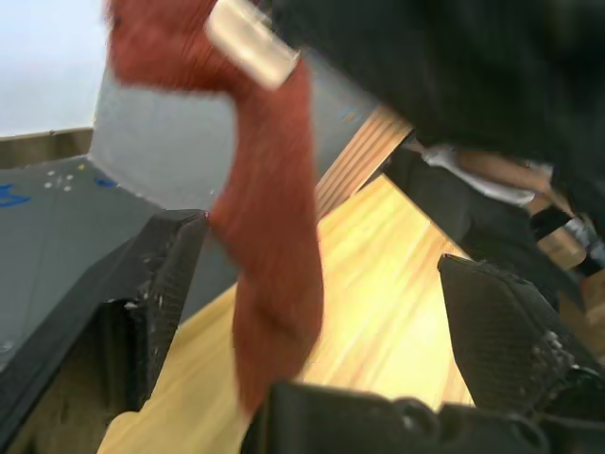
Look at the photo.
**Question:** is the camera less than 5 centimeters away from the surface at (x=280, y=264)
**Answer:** No

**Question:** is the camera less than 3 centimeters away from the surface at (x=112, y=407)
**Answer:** No

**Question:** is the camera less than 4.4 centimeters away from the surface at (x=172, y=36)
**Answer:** No

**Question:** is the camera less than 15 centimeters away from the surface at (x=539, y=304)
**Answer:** Yes

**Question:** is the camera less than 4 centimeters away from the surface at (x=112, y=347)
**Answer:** No

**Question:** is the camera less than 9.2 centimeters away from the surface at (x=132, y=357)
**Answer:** Yes

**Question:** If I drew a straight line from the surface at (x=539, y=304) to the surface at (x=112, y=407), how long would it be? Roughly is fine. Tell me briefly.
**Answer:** Roughly 8 centimeters.

